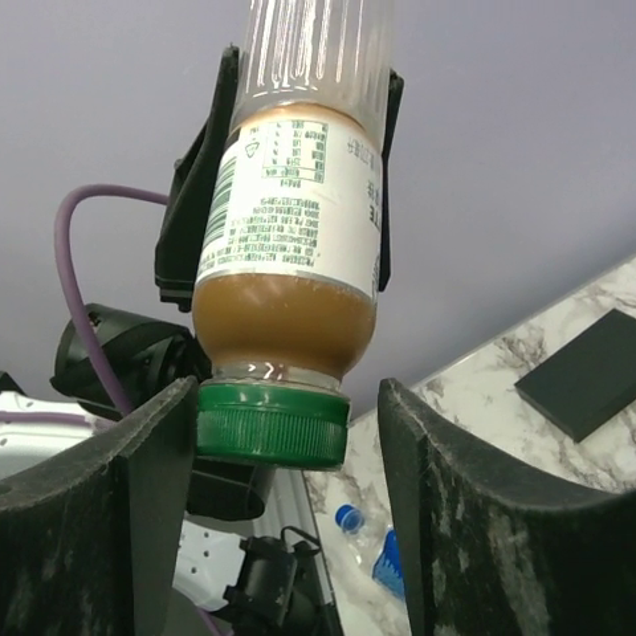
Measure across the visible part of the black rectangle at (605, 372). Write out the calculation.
Real size ≈ 10.3 cm
Edges: (578, 336), (629, 404)
Apparent size = √((629 - 578)² + (404 - 336)²) = 85 px
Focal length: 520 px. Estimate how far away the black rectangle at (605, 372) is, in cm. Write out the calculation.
Distance = focal length × real size / apparent size = 520 × 10.3 / 85 = 63.0 cm
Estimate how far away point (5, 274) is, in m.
0.60
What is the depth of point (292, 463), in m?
0.12
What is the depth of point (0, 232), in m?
0.58
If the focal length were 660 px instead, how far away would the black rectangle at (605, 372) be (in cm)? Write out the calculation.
Distance = focal length × real size / apparent size = 660 × 10.3 / 85 = 80.0 cm
